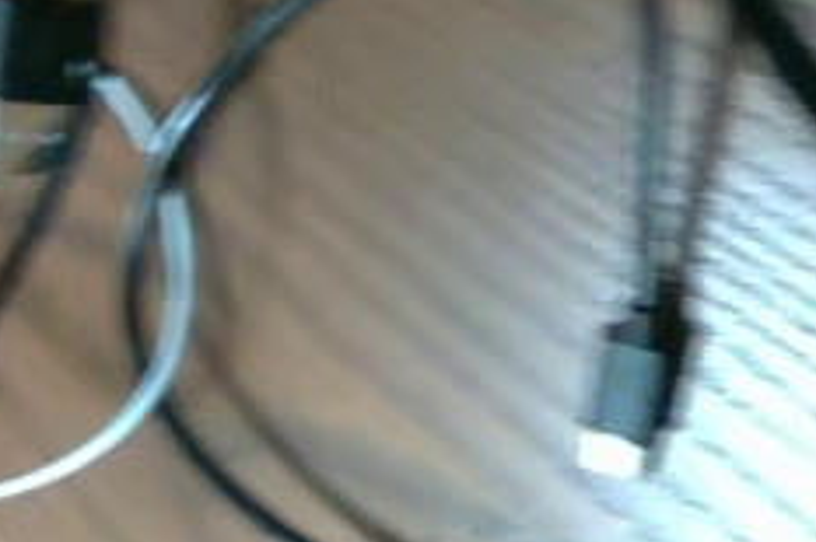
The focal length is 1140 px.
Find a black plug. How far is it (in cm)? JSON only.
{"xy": [642, 351], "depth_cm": 15.4}
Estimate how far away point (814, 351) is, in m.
0.145
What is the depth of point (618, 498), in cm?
16.7
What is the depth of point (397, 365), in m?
0.185
